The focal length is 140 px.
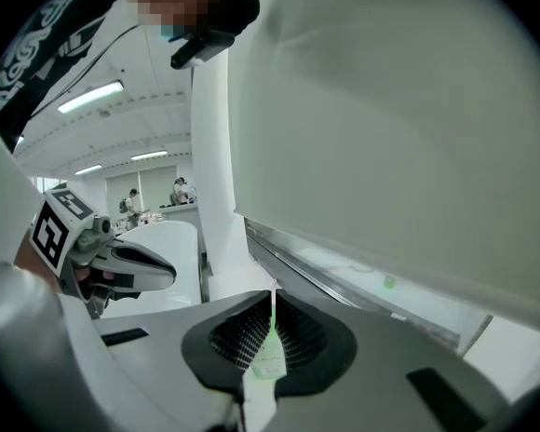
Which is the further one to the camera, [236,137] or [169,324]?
[236,137]

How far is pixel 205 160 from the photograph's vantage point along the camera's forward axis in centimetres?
57.6

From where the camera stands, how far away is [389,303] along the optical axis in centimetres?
28.7

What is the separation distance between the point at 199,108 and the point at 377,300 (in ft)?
3.285

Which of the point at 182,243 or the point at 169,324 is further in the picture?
the point at 182,243

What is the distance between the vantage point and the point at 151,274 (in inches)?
5.04

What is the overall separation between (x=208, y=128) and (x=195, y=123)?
0.218ft

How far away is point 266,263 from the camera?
2.182 feet

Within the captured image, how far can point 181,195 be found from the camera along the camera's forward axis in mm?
3668

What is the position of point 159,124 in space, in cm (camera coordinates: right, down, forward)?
(-328.1, -274.2, 311.4)

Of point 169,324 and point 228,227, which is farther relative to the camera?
point 228,227

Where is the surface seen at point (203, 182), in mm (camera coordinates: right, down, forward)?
(-300, -150, 593)

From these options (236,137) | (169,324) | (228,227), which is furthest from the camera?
(228,227)

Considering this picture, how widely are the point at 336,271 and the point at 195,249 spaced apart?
71.2 cm

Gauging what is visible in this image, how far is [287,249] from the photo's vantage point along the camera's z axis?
805 millimetres

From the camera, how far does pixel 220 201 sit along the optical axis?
634 mm

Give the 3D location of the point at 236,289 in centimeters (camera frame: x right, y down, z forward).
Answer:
(-14.3, 31.6, 55.7)

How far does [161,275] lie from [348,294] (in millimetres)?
472

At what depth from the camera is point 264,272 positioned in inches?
26.05

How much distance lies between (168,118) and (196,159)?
14.042 feet

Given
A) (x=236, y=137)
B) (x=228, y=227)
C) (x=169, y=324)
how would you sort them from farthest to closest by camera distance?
1. (x=228, y=227)
2. (x=236, y=137)
3. (x=169, y=324)

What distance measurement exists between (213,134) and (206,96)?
206 millimetres

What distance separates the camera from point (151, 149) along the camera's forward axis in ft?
14.086
